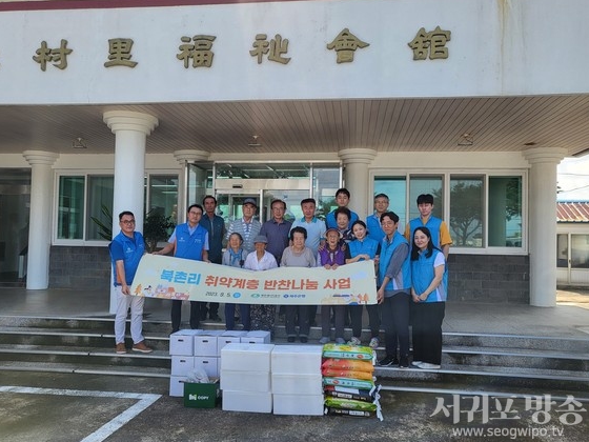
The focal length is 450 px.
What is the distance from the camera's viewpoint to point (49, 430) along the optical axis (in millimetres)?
3791

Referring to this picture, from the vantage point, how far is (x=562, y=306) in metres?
8.40

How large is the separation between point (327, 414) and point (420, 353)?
4.72ft

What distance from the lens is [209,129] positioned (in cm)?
752

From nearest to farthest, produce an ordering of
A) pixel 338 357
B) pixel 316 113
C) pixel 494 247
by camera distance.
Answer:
pixel 338 357
pixel 316 113
pixel 494 247

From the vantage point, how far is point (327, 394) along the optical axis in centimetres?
418

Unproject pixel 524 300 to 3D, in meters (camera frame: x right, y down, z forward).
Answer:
(4.39, 1.52, 8.63)

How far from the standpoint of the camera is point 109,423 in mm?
3919

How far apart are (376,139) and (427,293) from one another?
12.9 ft

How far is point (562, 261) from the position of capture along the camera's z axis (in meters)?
19.4

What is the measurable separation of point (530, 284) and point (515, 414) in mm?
4994

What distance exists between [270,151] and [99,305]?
426 centimetres

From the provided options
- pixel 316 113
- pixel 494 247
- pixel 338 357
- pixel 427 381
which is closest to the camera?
pixel 338 357

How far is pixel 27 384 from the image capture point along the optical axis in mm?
4949

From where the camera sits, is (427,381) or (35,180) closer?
(427,381)

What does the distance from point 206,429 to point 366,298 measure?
212 centimetres

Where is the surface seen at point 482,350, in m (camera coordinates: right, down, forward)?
(2.24, 1.55, 5.38)

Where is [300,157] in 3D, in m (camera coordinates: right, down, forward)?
(0.12, -1.31, 9.35)

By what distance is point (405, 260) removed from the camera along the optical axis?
494 cm

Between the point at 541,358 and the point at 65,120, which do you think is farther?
the point at 65,120

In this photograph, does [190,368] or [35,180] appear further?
[35,180]

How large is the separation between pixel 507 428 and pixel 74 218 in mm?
9561

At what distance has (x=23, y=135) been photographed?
26.9 feet
